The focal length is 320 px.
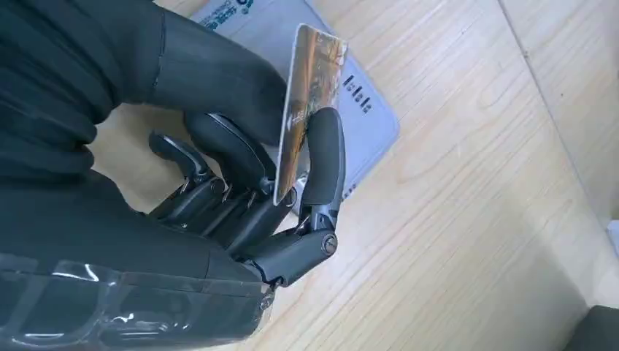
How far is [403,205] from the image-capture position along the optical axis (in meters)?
0.23

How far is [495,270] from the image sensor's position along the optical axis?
0.915ft

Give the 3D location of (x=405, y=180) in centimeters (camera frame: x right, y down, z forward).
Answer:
(6.8, 0.2, 22.6)

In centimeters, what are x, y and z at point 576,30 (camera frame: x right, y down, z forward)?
(24.7, -13.6, 29.0)

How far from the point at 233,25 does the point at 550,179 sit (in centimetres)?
31.3

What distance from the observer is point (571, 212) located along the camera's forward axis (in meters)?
0.32

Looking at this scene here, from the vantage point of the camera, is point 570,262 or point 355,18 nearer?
point 355,18

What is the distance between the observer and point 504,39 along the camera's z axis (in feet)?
0.83

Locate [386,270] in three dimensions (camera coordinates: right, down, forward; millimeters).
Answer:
(55, 67, 228)

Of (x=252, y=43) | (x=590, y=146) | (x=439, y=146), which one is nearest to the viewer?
(x=252, y=43)

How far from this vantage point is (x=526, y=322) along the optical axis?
0.30 meters

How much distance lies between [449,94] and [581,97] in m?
0.18

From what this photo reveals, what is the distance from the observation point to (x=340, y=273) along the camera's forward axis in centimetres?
21.2

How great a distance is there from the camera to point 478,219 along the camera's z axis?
26.3 cm

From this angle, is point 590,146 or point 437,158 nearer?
point 437,158

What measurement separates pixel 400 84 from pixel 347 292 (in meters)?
0.15

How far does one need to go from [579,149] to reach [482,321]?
0.654 ft

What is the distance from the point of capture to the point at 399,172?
0.22 m

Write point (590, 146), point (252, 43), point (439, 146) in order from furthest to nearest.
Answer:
point (590, 146)
point (439, 146)
point (252, 43)

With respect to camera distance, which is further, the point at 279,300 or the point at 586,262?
the point at 586,262

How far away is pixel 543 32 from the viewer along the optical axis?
271 mm

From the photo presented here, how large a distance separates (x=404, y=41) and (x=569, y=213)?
26.0 cm

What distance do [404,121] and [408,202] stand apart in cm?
5.9
